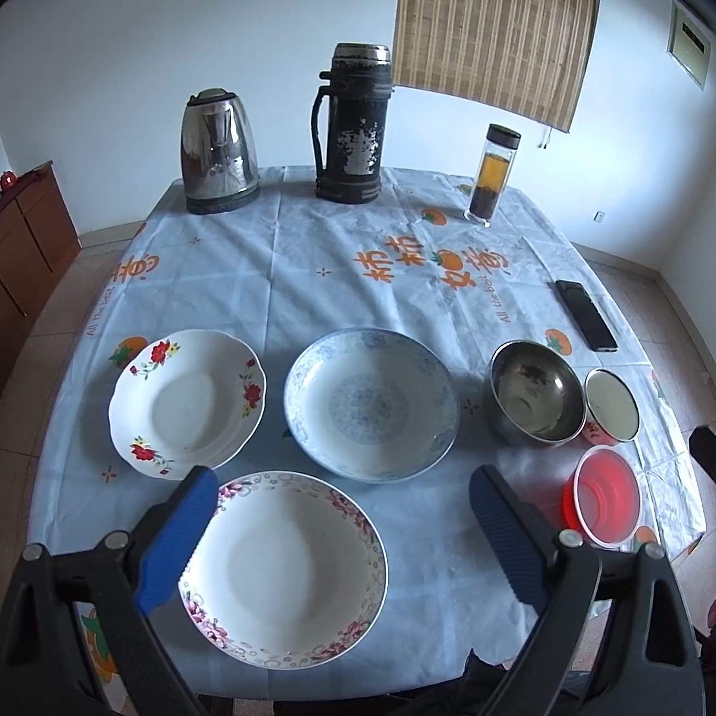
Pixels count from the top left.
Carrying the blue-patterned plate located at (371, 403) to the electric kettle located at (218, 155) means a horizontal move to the left in the frame.
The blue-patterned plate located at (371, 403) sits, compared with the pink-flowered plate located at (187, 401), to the right in the photo.
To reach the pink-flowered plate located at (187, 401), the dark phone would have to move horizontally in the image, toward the left.
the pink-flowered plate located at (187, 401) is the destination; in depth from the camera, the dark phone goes closer
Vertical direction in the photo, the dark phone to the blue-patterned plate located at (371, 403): down.
